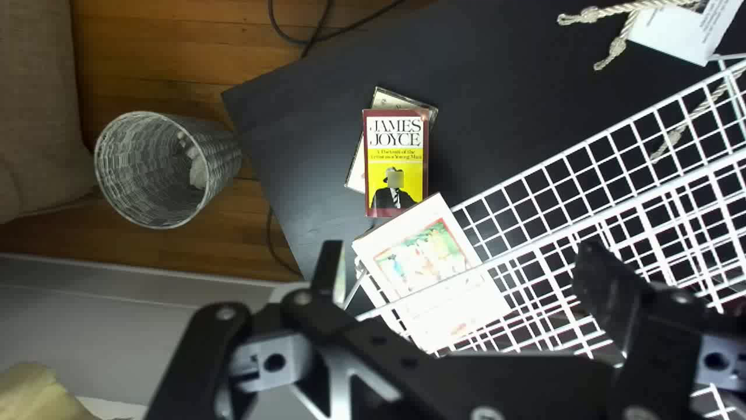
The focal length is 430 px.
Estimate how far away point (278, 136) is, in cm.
74.7
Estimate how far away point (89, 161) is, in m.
1.326
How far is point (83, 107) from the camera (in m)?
1.323
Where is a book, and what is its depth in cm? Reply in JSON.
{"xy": [415, 251], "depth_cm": 56.6}
